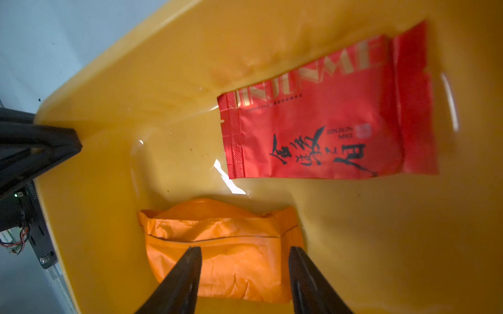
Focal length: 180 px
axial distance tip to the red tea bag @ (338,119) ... 2 cm.
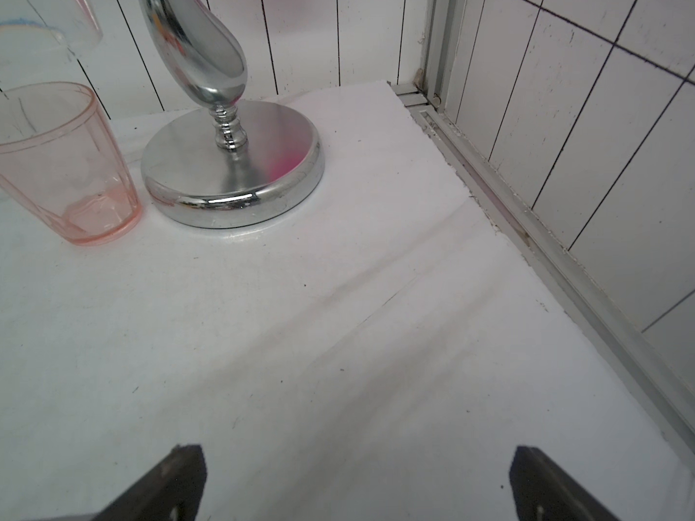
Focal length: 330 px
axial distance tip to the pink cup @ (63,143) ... 15 cm.
